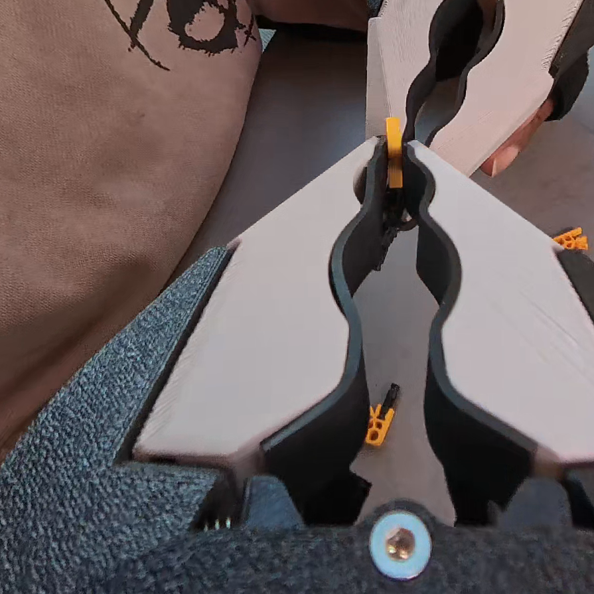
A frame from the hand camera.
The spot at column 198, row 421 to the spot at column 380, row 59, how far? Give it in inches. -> Just about 5.1 in.
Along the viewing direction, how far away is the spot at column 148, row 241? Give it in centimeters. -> 29.0 cm or so.
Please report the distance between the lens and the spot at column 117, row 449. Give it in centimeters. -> Roughly 7.4 cm.
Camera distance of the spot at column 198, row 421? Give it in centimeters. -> 7.5 cm.
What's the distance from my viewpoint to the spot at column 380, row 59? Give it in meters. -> Looks like 0.158 m.
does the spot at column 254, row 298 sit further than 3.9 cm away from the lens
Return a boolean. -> True
